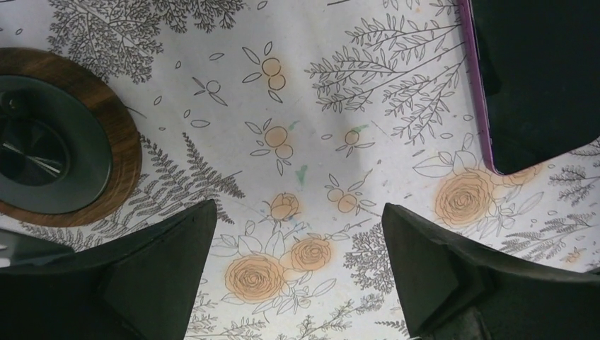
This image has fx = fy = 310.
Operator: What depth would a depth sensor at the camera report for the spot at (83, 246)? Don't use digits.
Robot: One hundred eighty-three millimetres
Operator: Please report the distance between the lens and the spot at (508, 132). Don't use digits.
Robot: One hundred seventy-three millimetres
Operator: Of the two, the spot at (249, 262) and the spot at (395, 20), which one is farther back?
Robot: The spot at (249, 262)
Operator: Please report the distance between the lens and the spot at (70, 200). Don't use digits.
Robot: One hundred sixty millimetres
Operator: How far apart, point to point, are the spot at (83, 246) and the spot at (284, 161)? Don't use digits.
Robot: One hundred thirty-three millimetres
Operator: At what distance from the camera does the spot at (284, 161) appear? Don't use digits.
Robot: One hundred seventy-five millimetres
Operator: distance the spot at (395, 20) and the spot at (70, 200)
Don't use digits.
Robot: One hundred ninety-four millimetres
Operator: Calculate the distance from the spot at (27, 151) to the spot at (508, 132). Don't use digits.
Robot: Two hundred fifty-three millimetres
